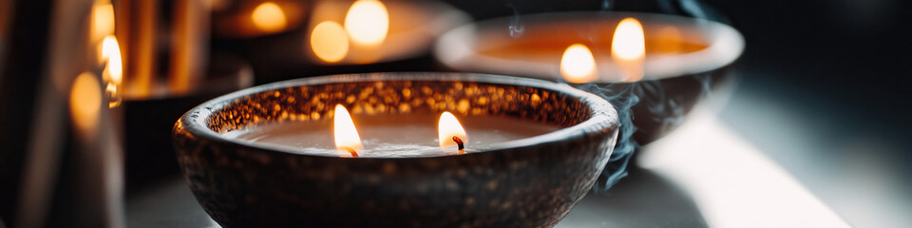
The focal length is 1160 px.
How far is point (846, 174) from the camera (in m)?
0.573
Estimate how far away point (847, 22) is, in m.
0.586
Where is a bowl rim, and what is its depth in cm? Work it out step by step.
Position in the image: (552, 137)
Edge pixels: (180, 118), (613, 106)
Size in the image = sqrt((613 - 180)^2 + (118 - 106)^2) = 433 px
Real size ≈ 10.8 cm
Depth = focal length * real size / size in the image = 1160 * 10.8 / 433 = 28.9 cm
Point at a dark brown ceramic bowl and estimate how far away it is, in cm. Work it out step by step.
Position in the image: (666, 57)
Edge pixels: (438, 40), (729, 71)
Size in the image = sqrt((729 - 438)^2 + (71 - 40)^2) = 293 px
Real size ≈ 11.9 cm
Depth = focal length * real size / size in the image = 1160 * 11.9 / 293 = 47.1 cm
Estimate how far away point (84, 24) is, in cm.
24.4
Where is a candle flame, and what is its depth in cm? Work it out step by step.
Position in the image: (629, 48)
Edge pixels: (627, 18), (632, 81)
Size in the image = sqrt((632 - 627)^2 + (81 - 18)^2) = 63 px
Real size ≈ 2.6 cm
Depth = focal length * real size / size in the image = 1160 * 2.6 / 63 = 47.9 cm
